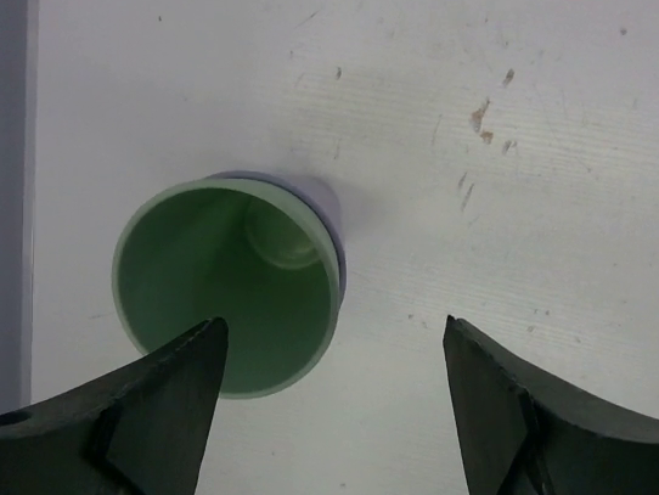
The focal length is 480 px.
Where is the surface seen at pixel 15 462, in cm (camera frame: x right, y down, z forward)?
(-3.7, 2.5, 5.6)

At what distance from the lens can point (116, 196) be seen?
34.7 cm

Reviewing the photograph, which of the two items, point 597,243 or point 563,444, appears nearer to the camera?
point 563,444

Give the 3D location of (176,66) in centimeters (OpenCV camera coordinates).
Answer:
(-10.0, -11.9, 32.1)

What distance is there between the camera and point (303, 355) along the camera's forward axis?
8.07 inches

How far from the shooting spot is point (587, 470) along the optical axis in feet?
0.213

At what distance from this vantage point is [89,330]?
375mm

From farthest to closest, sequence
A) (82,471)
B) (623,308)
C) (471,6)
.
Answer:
1. (623,308)
2. (471,6)
3. (82,471)

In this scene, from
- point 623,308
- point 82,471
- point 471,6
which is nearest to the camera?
point 82,471

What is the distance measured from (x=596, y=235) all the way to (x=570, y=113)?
0.266ft

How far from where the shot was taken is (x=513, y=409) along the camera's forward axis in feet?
0.291

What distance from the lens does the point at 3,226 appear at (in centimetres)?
37.1

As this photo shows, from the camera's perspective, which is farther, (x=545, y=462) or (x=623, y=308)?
(x=623, y=308)

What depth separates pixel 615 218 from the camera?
30.0cm

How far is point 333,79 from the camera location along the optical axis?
0.308m

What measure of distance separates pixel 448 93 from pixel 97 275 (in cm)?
28.3

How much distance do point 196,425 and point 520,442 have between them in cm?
7.7

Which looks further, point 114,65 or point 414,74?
point 114,65

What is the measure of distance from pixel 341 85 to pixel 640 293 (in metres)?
0.244

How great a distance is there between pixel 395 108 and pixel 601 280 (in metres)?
0.180

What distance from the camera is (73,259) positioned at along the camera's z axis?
0.364 metres

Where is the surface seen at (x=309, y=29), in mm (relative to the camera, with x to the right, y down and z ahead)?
(-12, -137, 304)

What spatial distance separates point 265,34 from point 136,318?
0.202m
